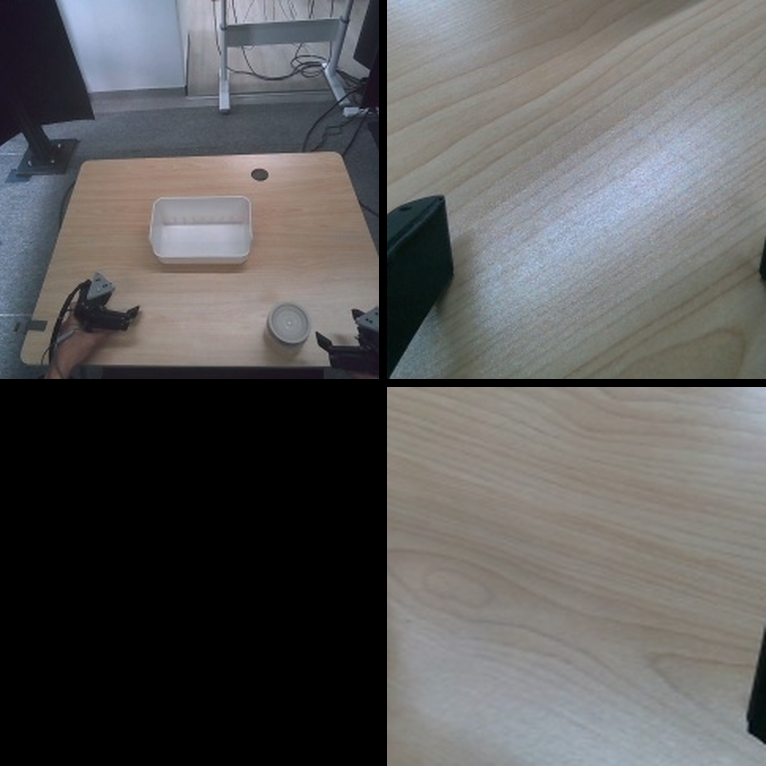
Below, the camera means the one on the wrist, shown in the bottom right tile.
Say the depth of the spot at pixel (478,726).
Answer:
5.8 in.
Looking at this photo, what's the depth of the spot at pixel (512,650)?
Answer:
6.5 in.
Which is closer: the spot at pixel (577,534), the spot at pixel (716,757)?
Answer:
The spot at pixel (716,757).
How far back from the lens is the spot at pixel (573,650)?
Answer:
6.6 in.
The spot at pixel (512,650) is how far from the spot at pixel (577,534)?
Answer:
2.1 in.
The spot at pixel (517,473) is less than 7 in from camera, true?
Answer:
No.
